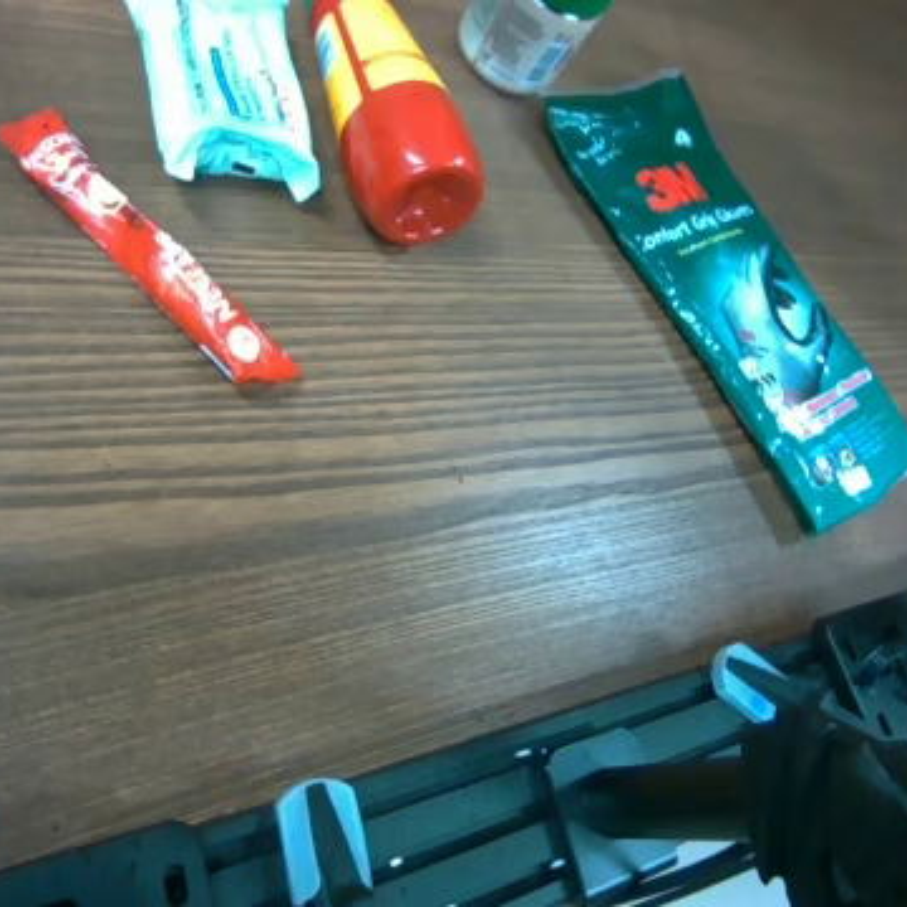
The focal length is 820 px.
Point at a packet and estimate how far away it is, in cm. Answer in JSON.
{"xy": [807, 394], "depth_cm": 45.8}
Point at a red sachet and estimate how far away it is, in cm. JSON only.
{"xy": [152, 255], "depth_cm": 33.0}
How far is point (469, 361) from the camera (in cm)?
39.4
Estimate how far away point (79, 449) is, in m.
0.30
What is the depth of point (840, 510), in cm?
43.6
